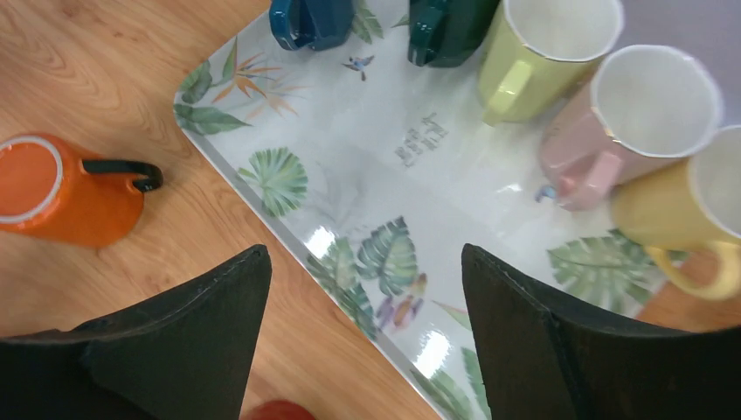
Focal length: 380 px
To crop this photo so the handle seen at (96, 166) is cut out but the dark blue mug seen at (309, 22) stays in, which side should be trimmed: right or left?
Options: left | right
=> left
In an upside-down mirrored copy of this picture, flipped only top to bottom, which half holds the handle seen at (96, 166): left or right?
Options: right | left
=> left
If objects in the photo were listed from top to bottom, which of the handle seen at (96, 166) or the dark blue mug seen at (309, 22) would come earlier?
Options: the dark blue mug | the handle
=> the dark blue mug
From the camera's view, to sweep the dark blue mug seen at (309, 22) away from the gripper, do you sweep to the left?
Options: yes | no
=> yes
